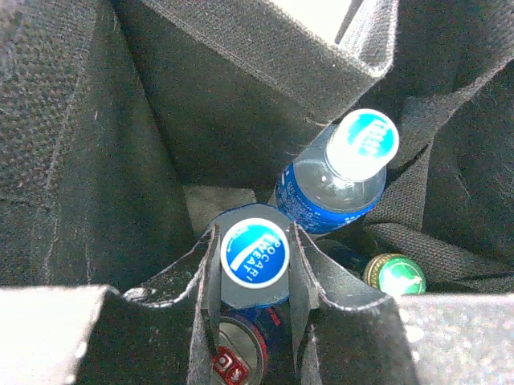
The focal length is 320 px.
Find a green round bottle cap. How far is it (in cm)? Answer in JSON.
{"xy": [395, 275], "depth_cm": 15.4}
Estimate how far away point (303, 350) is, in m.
0.086
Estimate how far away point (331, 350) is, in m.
0.057
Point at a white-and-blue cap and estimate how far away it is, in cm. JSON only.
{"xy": [365, 143], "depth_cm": 14.5}
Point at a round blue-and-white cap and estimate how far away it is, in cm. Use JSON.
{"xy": [254, 253], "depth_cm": 13.0}
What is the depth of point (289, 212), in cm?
20.9
